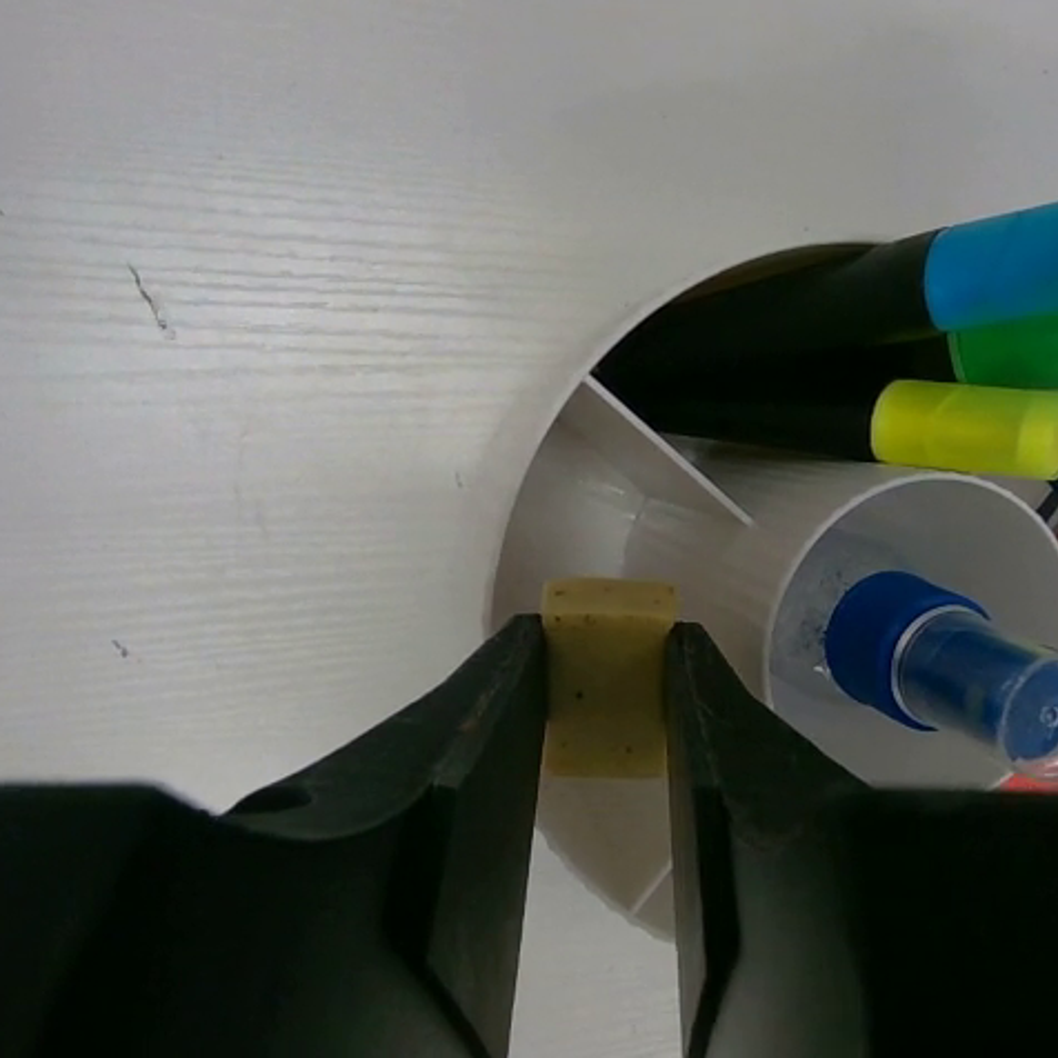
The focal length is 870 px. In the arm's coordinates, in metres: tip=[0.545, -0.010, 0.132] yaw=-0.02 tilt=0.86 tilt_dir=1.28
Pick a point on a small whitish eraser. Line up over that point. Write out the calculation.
Small whitish eraser: at (607, 625)
Where the gripper would land: (603, 637)
Gap right in the image ≈ -0.002 m
Gap up in the image ≈ 0.004 m
Image right, in the arm's axes = (cos(yaw), sin(yaw)) = (cos(-0.02), sin(-0.02)) = (1.000, -0.020)
Image up, in the arm's axes = (-sin(yaw), cos(yaw)) = (0.020, 1.000)
Move = gap right * image right + gap up * image up = -0.002 * (1.000, -0.020) + 0.004 * (0.020, 1.000) = (-0.002, 0.004) m
Target = tip + move = (0.545, -0.010) + (-0.002, 0.004) = (0.543, -0.006) m
Length of the move = sqrt((-0.002)^2 + 0.004^2) = 0.004 m
Lined up before moving (within 0.02 m)? 0.004 < 0.02, so yes
